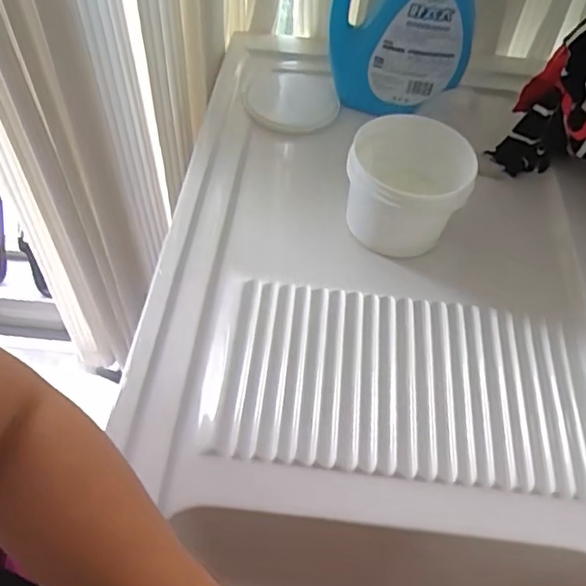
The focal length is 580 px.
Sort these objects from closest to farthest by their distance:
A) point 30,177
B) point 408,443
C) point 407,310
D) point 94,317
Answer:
point 407,310 → point 408,443 → point 30,177 → point 94,317

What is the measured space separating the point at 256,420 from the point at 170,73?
0.476 metres

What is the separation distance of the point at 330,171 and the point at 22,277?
1.164 m

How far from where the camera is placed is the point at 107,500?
322 mm

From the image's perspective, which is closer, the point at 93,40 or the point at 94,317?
the point at 93,40

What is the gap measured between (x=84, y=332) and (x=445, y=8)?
934mm

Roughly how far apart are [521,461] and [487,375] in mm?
91

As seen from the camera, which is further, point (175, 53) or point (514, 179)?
point (175, 53)

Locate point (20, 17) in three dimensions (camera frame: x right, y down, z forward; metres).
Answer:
(-0.344, -0.348, 0.730)

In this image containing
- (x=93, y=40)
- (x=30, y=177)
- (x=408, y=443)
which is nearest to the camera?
(x=408, y=443)

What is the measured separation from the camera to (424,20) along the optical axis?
0.614 metres

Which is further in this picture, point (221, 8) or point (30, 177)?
point (30, 177)

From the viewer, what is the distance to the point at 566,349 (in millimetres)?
518

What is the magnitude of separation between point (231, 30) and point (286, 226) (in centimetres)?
29.7

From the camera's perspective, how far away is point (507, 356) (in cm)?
55.1

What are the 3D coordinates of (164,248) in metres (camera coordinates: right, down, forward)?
(-0.227, -0.078, 1.018)

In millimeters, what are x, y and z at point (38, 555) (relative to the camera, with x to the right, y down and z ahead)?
(-140, 145, 318)

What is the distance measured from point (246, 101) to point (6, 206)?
0.956 metres

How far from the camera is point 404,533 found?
0.446 meters

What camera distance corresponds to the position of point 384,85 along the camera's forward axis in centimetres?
68.9

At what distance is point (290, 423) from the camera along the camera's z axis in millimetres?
648

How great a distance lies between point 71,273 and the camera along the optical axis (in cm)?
109.0

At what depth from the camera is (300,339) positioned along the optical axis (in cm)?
60.1
